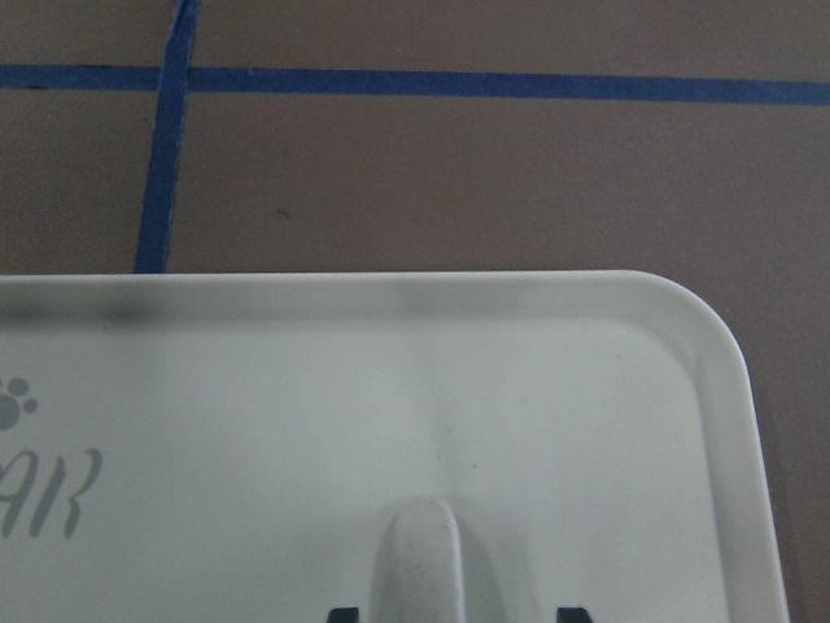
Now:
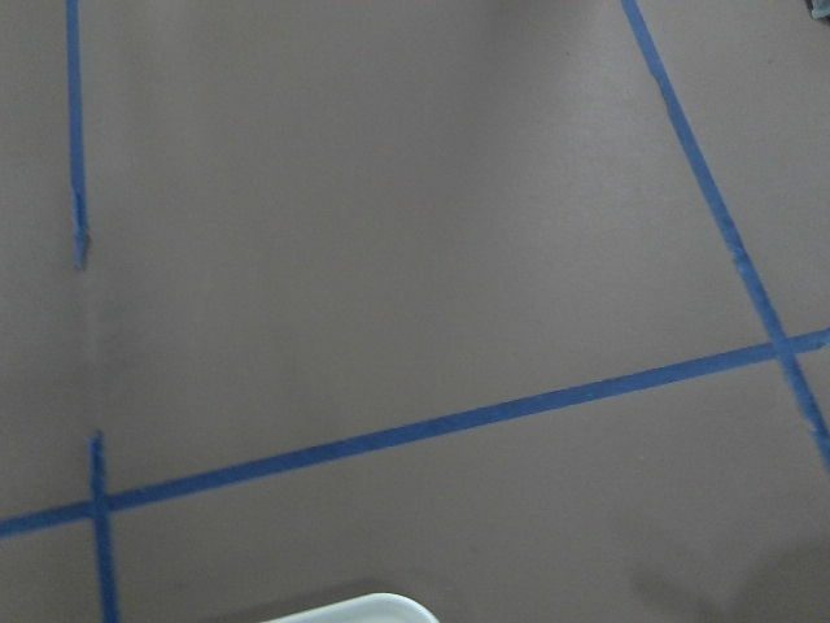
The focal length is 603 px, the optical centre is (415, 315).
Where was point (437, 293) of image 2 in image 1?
out of view
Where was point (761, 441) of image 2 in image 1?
out of view
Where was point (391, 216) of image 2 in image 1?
out of view
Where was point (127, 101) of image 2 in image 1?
out of view
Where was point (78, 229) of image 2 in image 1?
out of view
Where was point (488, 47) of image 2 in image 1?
out of view
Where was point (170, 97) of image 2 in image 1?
out of view
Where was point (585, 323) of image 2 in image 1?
out of view
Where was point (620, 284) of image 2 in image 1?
out of view
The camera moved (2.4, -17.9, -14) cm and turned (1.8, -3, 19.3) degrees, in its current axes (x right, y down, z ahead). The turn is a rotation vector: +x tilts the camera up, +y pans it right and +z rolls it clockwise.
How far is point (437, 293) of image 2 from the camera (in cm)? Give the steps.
In image 1: out of view, so can't triangulate
Estimated depth ≈ 38.8 cm
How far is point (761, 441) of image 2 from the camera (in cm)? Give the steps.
In image 1: out of view, so can't triangulate
Estimated depth ≈ 34.0 cm
